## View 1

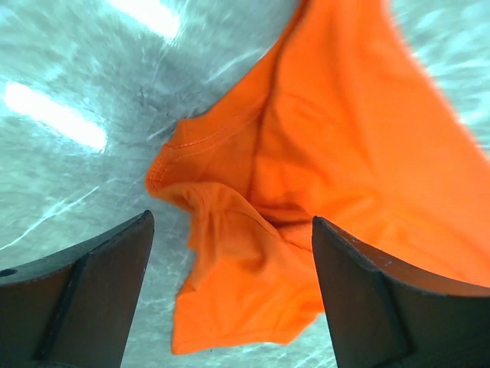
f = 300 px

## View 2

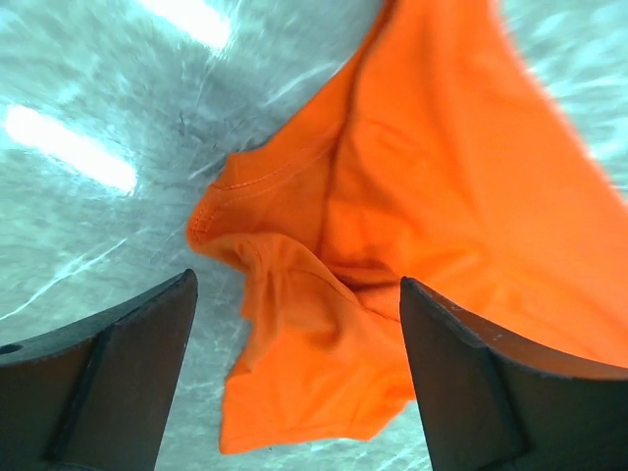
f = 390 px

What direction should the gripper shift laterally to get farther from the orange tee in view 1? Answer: left
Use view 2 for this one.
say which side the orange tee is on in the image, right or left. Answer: right
